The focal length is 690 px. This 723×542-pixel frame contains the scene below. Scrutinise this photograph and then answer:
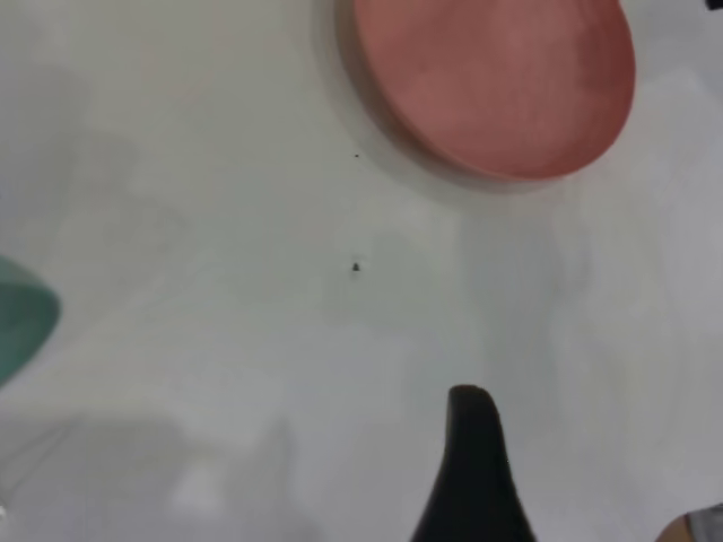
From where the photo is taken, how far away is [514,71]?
0.451 m

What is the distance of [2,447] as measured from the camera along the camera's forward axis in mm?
295

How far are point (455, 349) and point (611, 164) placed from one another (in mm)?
184

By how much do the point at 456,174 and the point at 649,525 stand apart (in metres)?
0.241

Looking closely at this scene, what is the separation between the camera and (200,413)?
0.330 m

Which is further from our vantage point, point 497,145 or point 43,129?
point 497,145

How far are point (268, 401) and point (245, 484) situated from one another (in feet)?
0.133

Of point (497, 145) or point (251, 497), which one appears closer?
point (251, 497)

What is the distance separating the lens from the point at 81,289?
322 mm

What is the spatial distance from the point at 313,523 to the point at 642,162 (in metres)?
0.329

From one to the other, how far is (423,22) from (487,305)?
0.181m

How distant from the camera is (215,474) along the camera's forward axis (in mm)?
326

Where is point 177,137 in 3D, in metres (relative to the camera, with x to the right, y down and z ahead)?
(-0.098, -0.073, 0.356)

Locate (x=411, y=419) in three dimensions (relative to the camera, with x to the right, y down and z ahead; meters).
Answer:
(0.023, 0.076, 0.372)

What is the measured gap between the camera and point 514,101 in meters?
0.446

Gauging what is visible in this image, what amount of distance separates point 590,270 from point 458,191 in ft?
0.338

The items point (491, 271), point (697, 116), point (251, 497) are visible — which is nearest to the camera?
point (251, 497)

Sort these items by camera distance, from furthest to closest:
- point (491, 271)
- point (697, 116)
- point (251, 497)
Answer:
point (697, 116), point (491, 271), point (251, 497)

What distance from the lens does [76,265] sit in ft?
1.060

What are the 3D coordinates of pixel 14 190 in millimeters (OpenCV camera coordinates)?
(-163, -41, 320)

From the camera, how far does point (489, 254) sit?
1.367ft

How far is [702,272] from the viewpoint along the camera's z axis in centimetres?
48.3
